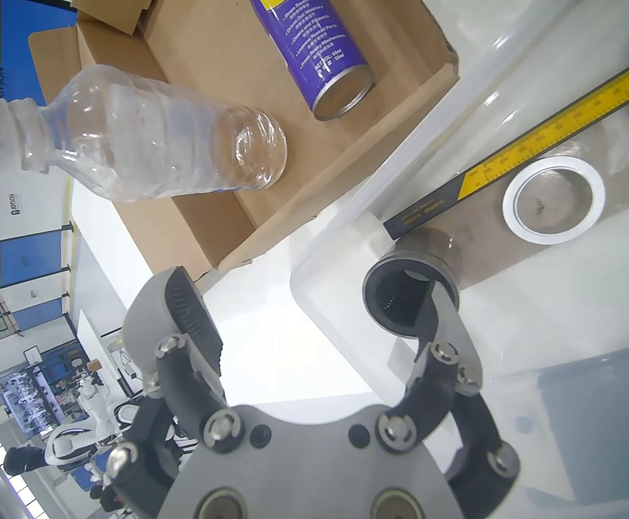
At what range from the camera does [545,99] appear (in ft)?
0.387

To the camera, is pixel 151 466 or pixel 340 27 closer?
pixel 151 466

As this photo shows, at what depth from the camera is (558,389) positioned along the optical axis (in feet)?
0.529

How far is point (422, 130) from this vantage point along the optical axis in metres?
0.079

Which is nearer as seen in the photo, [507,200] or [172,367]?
[172,367]

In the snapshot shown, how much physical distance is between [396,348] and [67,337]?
23.044ft

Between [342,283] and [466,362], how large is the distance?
148 mm

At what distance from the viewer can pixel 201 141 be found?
0.137 m

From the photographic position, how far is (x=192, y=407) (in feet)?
0.223

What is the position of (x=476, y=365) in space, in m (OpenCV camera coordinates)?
(0.061, 0.035, 0.084)

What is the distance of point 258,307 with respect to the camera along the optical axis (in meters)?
0.306

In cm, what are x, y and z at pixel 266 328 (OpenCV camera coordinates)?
(-5.9, 7.7, 31.4)

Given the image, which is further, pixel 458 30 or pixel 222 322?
pixel 222 322

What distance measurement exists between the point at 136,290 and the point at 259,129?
1.611 feet

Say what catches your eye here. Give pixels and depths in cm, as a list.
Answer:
- dark metal sleeve [418,245]: 13.5 cm
- purple spray can [319,54]: 13.0 cm

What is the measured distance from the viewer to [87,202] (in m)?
0.485

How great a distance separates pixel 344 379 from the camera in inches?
10.76

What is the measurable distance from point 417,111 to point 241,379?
1.385ft
